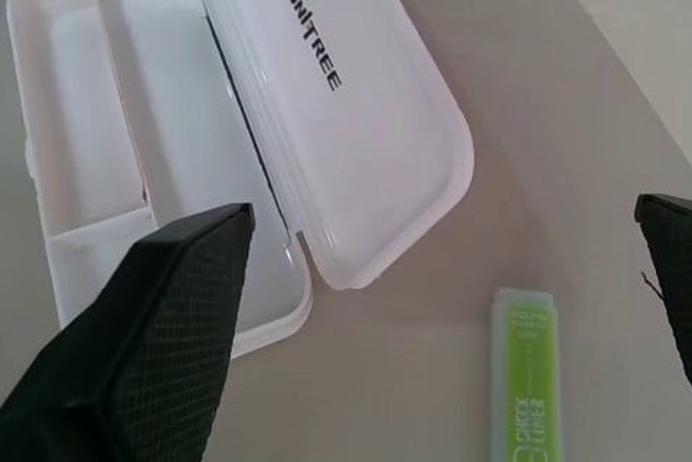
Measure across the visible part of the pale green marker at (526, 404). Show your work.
Real size ~ 2.5 cm
Edge pixels: (489, 404), (560, 404)
Size in the image = 560 - 489 = 71 px
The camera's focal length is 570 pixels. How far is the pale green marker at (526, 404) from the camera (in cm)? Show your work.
Distance from the camera = focal length * real size / size in the image = 570 * 2.5 / 71 = 20.1 cm
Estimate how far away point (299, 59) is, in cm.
22.1
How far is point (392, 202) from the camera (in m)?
0.179
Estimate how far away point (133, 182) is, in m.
0.237
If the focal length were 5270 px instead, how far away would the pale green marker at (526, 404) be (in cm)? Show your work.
Distance from the camera = focal length * real size / size in the image = 5270 * 2.5 / 71 = 185.6 cm
